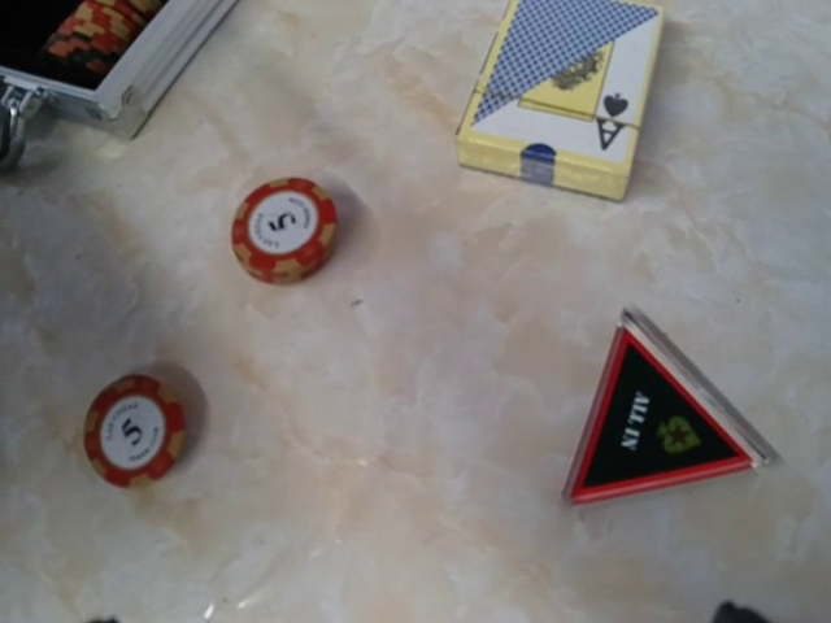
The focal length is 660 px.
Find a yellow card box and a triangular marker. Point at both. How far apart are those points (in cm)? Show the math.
Yellow card box: at (558, 103), depth ≈ 23.9 cm
Triangular marker: at (662, 428), depth ≈ 20.4 cm
Gap across the image ≈ 11.9 cm
Depth gap = 23.9 - 20.4 = 3.5 cm
Total distance = √(gap across the image² + depth gap²) = √(11.9² + 3.5²) = 12.4 cm
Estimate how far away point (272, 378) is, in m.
0.236
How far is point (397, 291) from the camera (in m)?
0.242
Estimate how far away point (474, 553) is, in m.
0.203
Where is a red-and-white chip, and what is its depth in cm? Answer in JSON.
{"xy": [283, 230], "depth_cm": 23.9}
